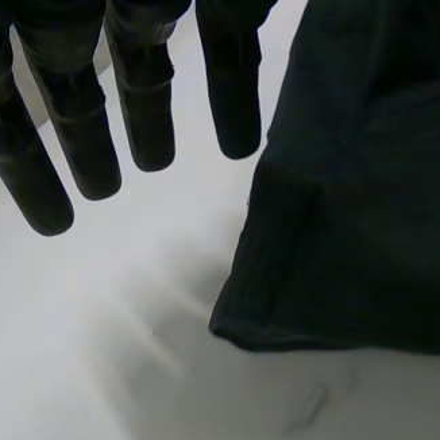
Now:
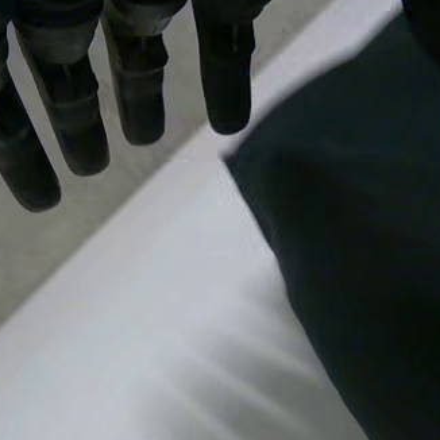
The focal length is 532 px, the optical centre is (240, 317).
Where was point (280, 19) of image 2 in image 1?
out of view
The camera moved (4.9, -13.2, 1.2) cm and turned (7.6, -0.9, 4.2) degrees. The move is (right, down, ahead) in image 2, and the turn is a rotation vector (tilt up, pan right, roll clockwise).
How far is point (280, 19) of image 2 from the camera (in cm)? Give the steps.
Match in image 1: out of view, so can't triangulate
Depth by eye ≈ 71.6 cm
